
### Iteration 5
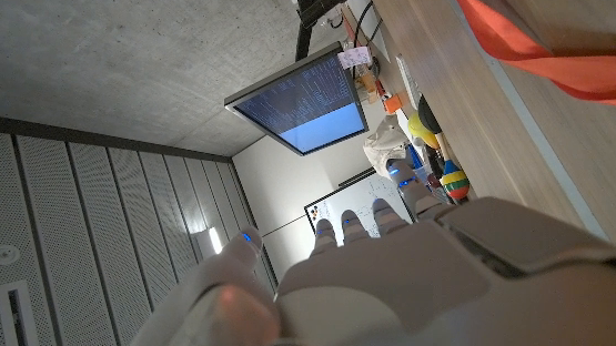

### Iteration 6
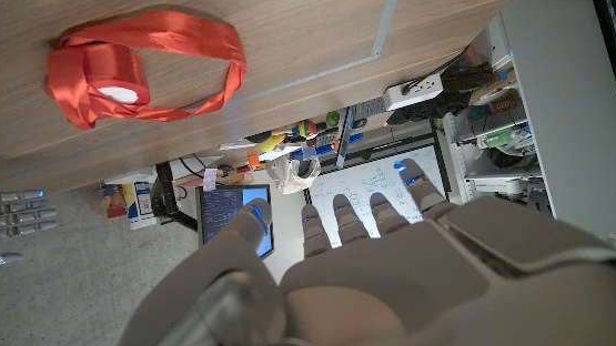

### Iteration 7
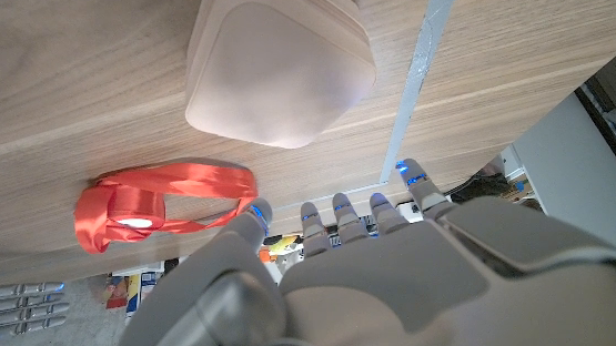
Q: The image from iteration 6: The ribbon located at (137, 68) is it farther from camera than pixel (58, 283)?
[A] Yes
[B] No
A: [B]
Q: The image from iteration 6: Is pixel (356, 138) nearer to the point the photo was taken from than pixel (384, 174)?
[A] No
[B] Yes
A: [B]
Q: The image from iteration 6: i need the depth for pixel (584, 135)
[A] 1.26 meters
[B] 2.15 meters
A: [A]
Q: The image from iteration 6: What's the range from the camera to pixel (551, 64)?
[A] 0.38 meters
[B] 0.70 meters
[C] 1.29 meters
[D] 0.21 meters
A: [C]
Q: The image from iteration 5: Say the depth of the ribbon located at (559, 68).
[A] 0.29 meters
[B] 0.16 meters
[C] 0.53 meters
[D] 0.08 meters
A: [B]
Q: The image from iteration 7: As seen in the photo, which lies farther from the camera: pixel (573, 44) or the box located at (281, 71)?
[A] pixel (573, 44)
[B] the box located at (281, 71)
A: [A]
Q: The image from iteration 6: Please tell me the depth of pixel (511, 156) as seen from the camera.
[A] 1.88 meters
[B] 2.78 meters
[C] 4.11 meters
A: [A]
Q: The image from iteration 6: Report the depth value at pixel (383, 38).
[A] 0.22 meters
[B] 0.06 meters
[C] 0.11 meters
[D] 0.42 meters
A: [D]
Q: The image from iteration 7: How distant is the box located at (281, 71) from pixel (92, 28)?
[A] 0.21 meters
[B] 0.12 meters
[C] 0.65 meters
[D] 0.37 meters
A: [B]
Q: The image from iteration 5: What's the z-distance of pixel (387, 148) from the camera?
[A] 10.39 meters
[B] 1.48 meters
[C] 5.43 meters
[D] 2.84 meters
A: [B]
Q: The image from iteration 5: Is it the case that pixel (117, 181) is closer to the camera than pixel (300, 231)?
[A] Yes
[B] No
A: [A]
